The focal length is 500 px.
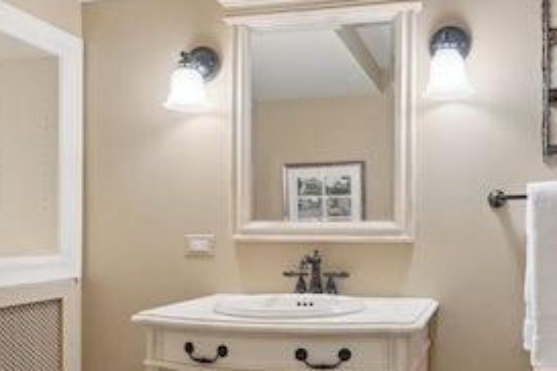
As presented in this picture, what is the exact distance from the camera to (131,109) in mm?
2138

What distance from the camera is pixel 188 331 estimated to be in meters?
1.42

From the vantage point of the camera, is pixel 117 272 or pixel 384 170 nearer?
pixel 384 170

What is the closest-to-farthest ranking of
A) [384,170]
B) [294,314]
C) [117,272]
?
1. [294,314]
2. [384,170]
3. [117,272]

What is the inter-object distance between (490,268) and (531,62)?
69 cm

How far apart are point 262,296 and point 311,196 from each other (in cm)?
40

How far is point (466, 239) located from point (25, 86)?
1.70 meters

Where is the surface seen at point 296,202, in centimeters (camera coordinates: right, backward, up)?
(9, -185, -7)

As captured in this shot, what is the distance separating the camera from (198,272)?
6.48 ft

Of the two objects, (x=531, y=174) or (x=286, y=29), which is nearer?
(x=531, y=174)

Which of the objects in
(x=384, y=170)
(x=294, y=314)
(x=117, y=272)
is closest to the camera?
(x=294, y=314)

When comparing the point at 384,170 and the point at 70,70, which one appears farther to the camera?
the point at 70,70

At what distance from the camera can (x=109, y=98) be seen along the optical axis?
2179 millimetres

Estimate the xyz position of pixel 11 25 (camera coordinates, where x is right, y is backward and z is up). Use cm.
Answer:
(-86, -198, 52)

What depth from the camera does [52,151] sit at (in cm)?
212

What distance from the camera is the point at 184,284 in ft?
6.54

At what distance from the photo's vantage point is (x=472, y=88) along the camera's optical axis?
162cm

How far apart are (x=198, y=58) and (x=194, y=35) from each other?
0.10 metres

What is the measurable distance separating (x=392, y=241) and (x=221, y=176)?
0.70 metres

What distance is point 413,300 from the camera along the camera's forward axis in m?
1.60

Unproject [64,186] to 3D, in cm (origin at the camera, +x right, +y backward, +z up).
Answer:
(-76, -210, -2)

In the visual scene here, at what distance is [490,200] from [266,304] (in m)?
0.82

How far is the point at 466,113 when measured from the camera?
163cm
